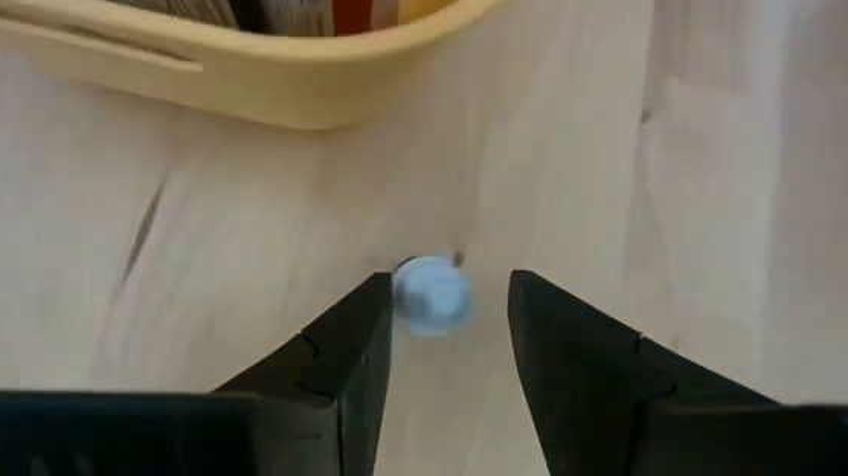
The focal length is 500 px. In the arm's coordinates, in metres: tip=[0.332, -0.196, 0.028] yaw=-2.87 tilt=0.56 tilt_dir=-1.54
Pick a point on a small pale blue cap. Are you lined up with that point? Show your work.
Small pale blue cap: at (429, 295)
Going straight down, the gripper lands at: (427, 293)
Gap right in the picture ≈ 0.001 m
Gap up in the picture ≈ 0.000 m
Picture right, in the arm's axes = (cos(yaw), sin(yaw)) = (cos(-2.87), sin(-2.87)) = (-0.963, -0.268)
Picture up, in the arm's axes = (-sin(yaw), cos(yaw)) = (0.268, -0.963)
Move = gap right × picture right + gap up × picture up = 0.001 × (-0.963, -0.268) + 0.000 × (0.268, -0.963) = (-0.001, 0.000) m
Target = tip + move = (0.332, -0.196) + (-0.001, 0.000) = (0.331, -0.196) m
Distance to move = √((-0.001)² + 0.000²) = 0.001 m
Lined up (within 0.02 m)? 0.001 < 0.02, so yes
